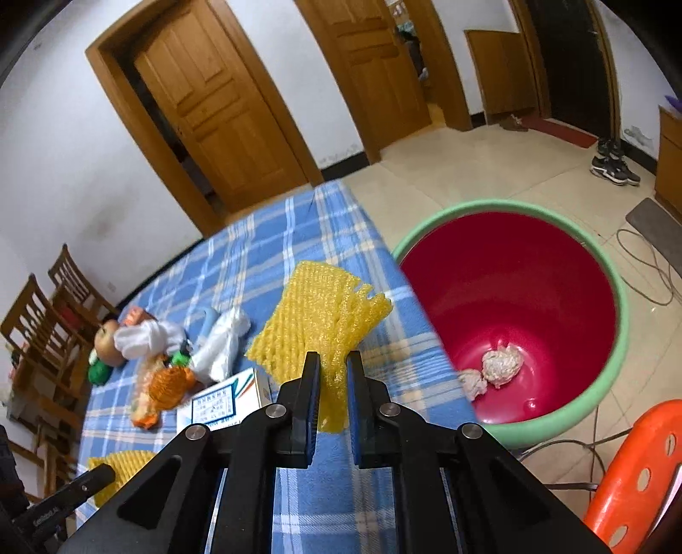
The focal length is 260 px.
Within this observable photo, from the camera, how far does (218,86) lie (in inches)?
52.01

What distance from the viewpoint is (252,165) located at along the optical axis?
1.829 m

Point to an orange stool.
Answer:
(640, 469)

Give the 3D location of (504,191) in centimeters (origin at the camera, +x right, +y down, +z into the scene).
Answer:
(84.3, -50.0, 104.9)

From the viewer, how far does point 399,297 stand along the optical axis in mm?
196

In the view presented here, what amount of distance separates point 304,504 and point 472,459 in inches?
4.72

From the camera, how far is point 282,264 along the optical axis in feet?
0.943

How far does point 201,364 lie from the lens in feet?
0.627

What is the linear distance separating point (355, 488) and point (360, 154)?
1.919 metres

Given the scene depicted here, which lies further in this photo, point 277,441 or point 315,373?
point 315,373

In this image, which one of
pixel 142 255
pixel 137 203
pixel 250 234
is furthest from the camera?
pixel 142 255

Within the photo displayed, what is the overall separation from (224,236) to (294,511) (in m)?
0.388

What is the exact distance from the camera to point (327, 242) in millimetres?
278

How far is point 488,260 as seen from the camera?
11.20 inches

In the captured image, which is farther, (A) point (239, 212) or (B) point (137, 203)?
(A) point (239, 212)

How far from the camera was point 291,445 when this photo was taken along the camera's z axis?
6.5 cm

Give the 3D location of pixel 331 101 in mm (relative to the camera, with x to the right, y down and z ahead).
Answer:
(-22, -1242, 1391)

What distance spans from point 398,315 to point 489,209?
17.5 centimetres
